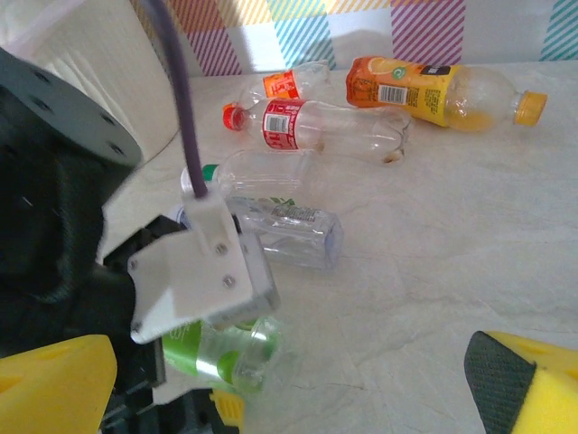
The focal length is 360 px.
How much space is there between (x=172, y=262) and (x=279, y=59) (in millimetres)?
486

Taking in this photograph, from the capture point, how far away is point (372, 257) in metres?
0.323

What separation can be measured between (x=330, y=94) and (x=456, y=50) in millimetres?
173

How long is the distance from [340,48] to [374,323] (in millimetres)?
410

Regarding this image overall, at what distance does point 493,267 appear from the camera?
0.286 meters

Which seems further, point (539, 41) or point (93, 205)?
point (539, 41)

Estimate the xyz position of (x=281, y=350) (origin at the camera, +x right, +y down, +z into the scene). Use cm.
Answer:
(-0.3, 10.9, 29.3)

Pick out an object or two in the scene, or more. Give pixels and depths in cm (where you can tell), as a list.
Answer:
- orange bottle (442, 89): 35.7 cm
- lime-label bottle (221, 348): 24.8 cm
- clear blue-label bottle (289, 231)
- red-label bottle (316, 127): 39.1 cm
- green-capped bottle (262, 172): 35.5 cm

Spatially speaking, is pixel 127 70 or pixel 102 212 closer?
pixel 102 212

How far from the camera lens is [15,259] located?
12.5 cm

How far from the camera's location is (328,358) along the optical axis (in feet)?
0.913

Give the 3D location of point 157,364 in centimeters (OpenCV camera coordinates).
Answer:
(-6.5, 7.5, 18.1)

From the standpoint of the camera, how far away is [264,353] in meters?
0.252

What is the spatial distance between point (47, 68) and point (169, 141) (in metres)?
0.183

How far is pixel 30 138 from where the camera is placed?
110mm

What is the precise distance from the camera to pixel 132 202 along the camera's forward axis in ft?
1.570

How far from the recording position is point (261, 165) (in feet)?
1.175

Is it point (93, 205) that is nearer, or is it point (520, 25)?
point (93, 205)
